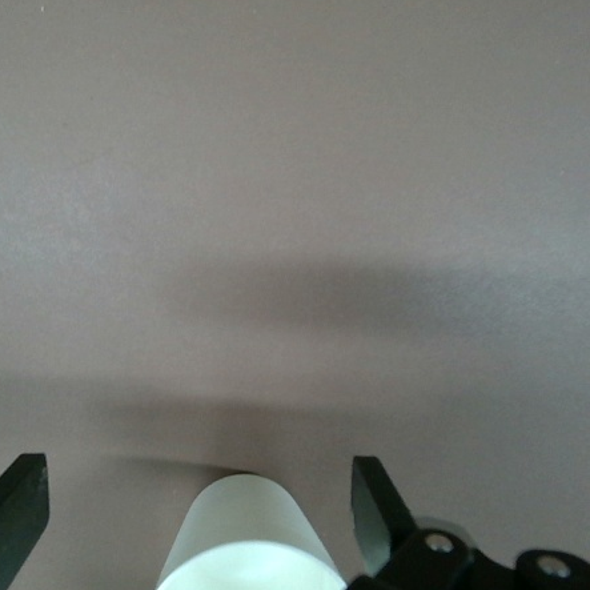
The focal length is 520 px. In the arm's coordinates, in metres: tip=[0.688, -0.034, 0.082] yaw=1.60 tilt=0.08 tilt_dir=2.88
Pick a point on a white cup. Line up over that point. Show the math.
White cup: at (247, 546)
Going straight down, the gripper lands at: (206, 417)
Offset right in the picture ≈ 0.015 m
Offset up in the picture ≈ -0.023 m
Picture right, in the arm's axes = (cos(yaw), sin(yaw)) = (cos(1.60), sin(1.60)) = (-0.029, 1.000)
Picture up, in the arm's axes = (-sin(yaw), cos(yaw)) = (-1.000, -0.029)
Move = offset right × picture right + offset up × picture up = 0.015 × (-0.029, 1.000) + (-0.023) × (-1.000, -0.029) = (0.023, 0.016) m
Target = tip + move = (0.688, -0.034) + (0.023, 0.016) = (0.711, -0.018) m
Length of the move = √(0.023² + 0.016²) = 0.028 m
Lined up to begin with (within 0.02 m)? 0.028 ≥ 0.02, so no
